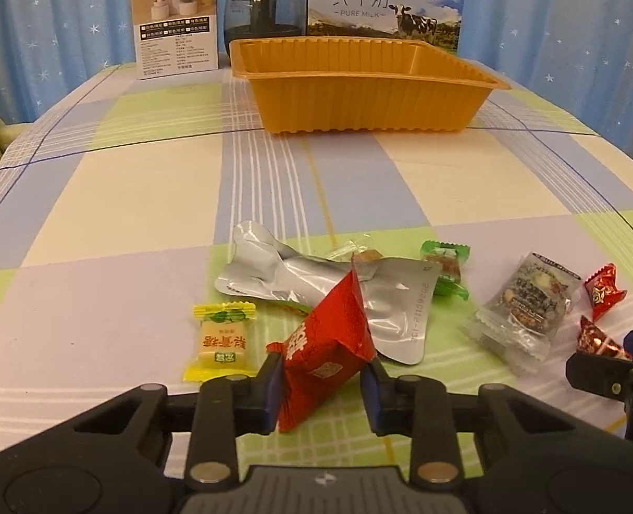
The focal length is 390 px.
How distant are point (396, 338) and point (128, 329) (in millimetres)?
140

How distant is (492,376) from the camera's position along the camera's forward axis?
173mm

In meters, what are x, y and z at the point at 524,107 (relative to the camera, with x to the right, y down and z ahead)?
(0.310, -0.226, 0.492)

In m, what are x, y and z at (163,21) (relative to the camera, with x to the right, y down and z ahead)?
(-0.236, -0.363, 0.484)

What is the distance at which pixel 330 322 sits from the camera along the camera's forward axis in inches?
5.26

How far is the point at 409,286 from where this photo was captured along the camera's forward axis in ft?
0.628

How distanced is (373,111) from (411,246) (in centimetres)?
16.4

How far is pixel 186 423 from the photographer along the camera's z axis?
89mm

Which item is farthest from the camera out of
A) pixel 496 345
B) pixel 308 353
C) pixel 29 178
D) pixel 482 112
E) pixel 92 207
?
pixel 482 112

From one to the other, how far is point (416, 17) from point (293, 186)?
474 mm

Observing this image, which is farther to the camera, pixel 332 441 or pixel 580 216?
pixel 580 216

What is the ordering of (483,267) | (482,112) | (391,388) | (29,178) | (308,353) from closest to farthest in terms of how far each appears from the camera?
(391,388), (308,353), (483,267), (29,178), (482,112)

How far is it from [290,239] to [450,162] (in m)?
0.185

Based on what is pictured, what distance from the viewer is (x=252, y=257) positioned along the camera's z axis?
0.663 feet

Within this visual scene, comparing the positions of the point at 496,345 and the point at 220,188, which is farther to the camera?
the point at 220,188

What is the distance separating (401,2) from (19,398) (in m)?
0.690

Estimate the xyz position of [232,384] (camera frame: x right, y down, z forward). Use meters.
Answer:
(-0.022, 0.033, 0.095)

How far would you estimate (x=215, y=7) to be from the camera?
49.4 centimetres

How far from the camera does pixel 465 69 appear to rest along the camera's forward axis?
1.286 ft

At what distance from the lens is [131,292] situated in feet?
0.680

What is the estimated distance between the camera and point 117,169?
1.026ft

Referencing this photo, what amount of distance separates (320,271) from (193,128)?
26.3 centimetres

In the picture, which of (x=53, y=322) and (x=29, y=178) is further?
(x=29, y=178)
